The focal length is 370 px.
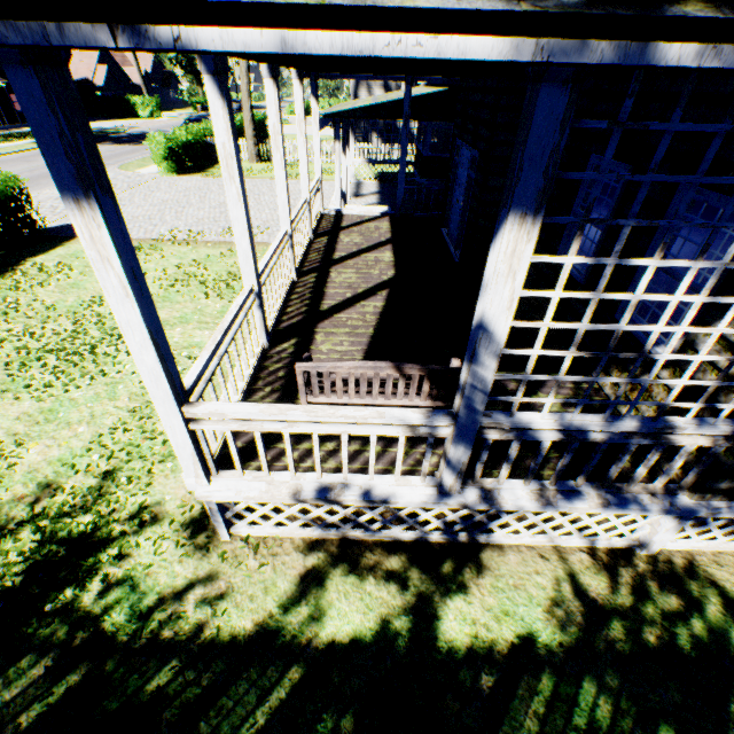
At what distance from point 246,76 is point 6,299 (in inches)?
778

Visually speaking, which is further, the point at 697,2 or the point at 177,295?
the point at 177,295

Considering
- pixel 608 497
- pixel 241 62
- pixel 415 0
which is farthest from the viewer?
pixel 241 62

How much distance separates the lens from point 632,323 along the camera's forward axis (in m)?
4.54

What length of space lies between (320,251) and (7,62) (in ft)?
24.6

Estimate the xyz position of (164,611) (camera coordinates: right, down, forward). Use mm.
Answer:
(-2055, 2486, 3727)

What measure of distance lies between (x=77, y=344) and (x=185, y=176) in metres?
17.1

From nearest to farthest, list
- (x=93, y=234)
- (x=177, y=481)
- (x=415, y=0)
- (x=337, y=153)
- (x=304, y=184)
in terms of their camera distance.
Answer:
(x=415, y=0) < (x=93, y=234) < (x=177, y=481) < (x=304, y=184) < (x=337, y=153)

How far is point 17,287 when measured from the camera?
359 inches

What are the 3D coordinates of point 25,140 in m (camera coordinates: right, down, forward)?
(-26.82, -17.80, 28.84)

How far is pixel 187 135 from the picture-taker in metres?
21.5

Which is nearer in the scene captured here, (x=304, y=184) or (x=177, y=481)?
(x=177, y=481)

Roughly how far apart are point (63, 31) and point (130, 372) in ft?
21.4

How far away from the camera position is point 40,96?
1.77 m

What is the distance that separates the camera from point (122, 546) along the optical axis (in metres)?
4.21

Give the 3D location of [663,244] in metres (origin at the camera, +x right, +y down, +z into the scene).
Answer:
(1.78, -0.73, 2.21)

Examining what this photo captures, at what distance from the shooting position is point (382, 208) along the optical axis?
12023 millimetres

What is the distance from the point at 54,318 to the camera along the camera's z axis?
26.3 feet

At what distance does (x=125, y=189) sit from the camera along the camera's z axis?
1753 centimetres

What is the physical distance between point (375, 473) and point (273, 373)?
7.19ft

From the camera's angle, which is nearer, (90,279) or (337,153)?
(90,279)

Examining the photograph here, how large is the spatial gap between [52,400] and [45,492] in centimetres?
201

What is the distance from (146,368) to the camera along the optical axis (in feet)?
9.12
